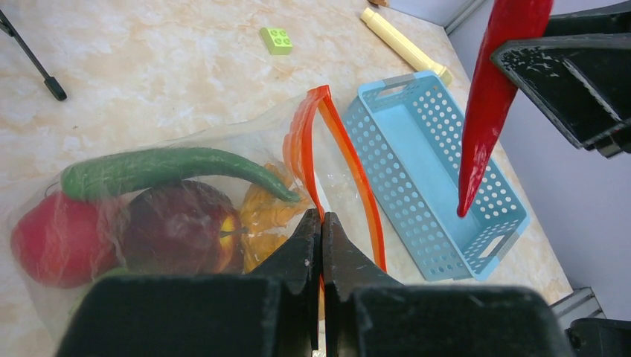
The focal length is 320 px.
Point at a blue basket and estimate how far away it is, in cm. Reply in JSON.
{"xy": [404, 123], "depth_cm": 58.8}
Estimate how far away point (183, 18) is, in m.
0.44
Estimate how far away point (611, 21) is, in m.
0.19
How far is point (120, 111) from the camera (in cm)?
34.7
